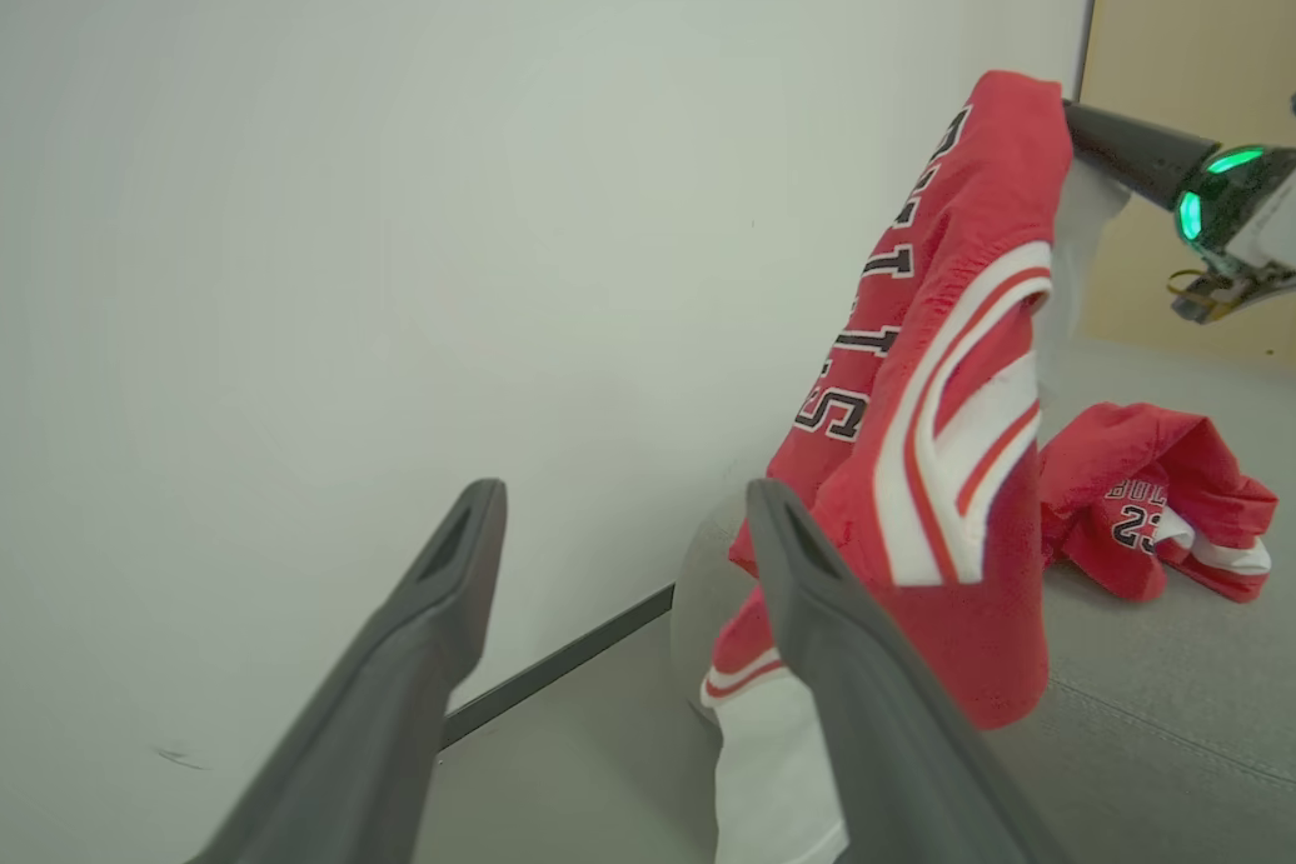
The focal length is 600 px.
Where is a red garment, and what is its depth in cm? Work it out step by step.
Location: (1147, 494)
Edges: (1155, 597), (1159, 410)
Span in the image = √((1159 - 1155)² + (597 - 410)²) = 187 px
Actual span ≈ 13.8 cm
Depth = focal length × actual span / span in the image = 600 × 13.8 / 187 = 44.3 cm
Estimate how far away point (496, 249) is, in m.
0.683
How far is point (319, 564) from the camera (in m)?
0.647
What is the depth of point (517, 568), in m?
0.812
